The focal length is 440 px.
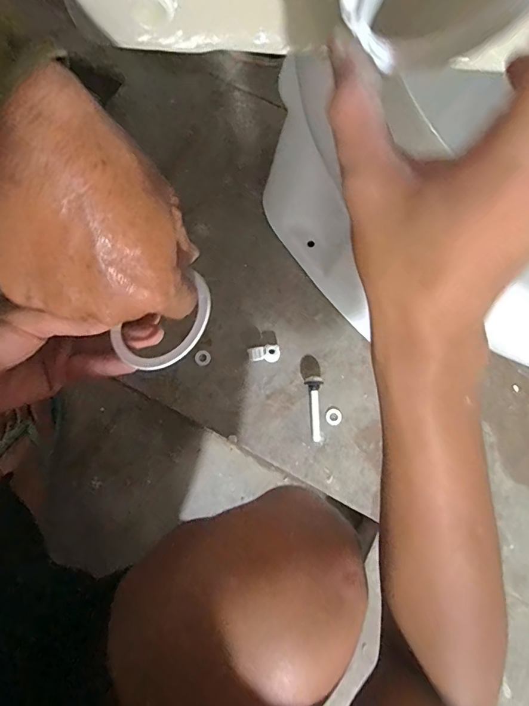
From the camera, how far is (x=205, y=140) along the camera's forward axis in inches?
26.49

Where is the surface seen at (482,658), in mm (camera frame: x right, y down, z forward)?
(126, 177, 252)

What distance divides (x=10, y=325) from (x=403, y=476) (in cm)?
23.6

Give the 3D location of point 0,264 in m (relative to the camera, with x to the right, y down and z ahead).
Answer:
(-0.128, -0.043, 0.211)

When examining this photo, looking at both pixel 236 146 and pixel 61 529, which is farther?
pixel 236 146

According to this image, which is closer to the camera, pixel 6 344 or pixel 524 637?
pixel 6 344

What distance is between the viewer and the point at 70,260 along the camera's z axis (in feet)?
0.672

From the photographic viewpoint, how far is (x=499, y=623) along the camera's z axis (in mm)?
253

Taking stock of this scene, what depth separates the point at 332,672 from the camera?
9.07 inches

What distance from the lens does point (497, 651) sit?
25.8 cm

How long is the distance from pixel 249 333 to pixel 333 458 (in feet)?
0.658

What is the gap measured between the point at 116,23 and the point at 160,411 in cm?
50.6

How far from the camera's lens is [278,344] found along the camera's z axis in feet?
1.965

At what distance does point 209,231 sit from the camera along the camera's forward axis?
0.639 m

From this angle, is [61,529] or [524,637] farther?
[61,529]

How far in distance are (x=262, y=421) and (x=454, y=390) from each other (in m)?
0.387

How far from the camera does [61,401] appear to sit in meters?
0.637

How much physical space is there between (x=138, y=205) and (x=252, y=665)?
225 mm

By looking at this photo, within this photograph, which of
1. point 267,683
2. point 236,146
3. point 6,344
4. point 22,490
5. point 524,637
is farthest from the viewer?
point 236,146

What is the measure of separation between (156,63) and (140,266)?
2.055ft

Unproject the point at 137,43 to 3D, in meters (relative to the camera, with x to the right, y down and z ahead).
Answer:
(-0.071, -0.173, 0.244)

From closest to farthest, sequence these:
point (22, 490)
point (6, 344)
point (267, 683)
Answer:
1. point (267, 683)
2. point (6, 344)
3. point (22, 490)

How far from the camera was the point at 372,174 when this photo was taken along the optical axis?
162 millimetres
